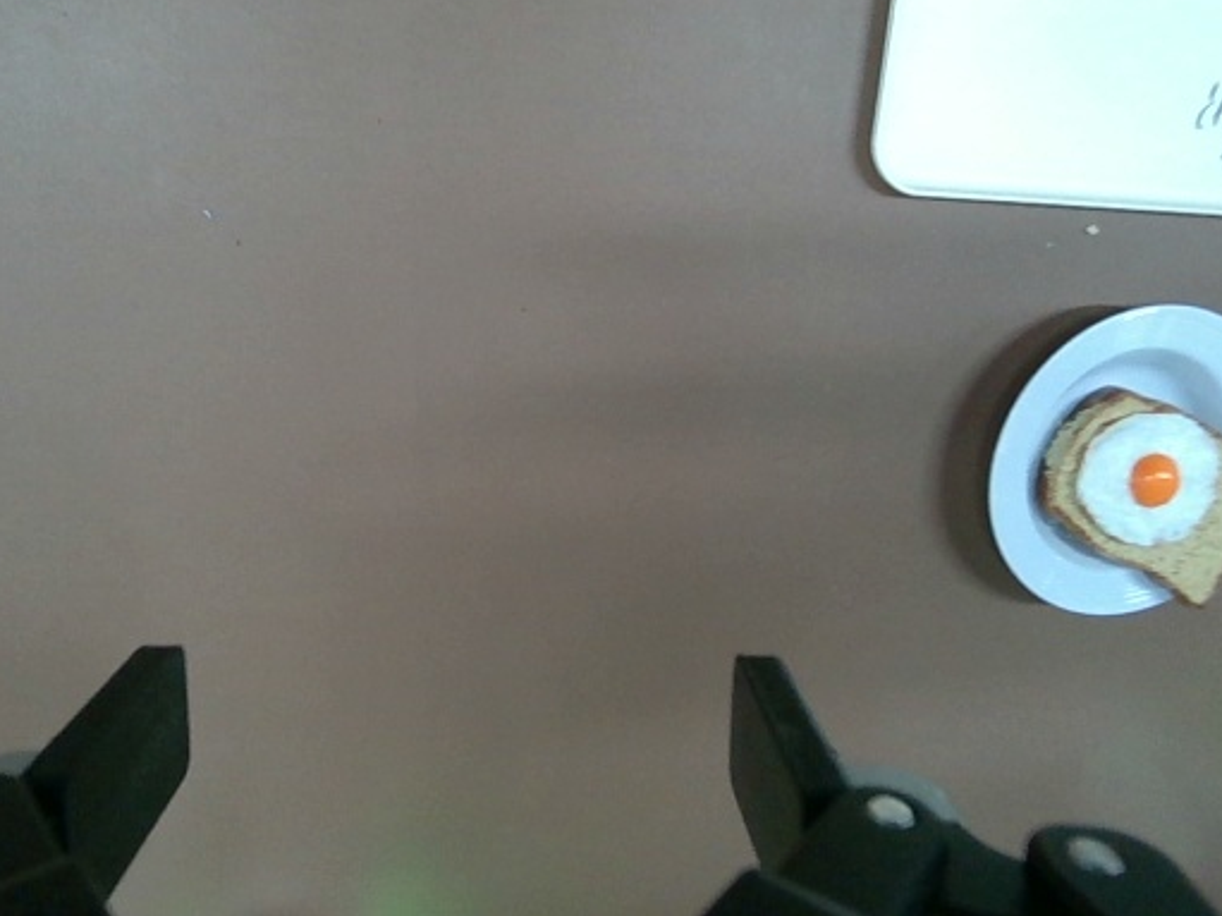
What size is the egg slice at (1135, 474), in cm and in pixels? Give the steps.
Physical size: about 8.9 cm
Edge pixels: (1084, 461), (1214, 494)
Size in pixels = sqrt((1214 - 1084)^2 + (494 - 461)^2) = 134 px
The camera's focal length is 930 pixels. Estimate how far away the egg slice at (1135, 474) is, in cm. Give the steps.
Depth = focal length * physical size / size in pixels = 930 * 8.9 / 134 = 61.8 cm
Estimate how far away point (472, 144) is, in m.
0.534
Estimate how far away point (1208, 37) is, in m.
0.590
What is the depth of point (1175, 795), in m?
0.731
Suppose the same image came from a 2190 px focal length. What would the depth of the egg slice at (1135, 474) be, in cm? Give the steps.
Depth = focal length * physical size / size in pixels = 2190 * 8.9 / 134 = 145.5 cm
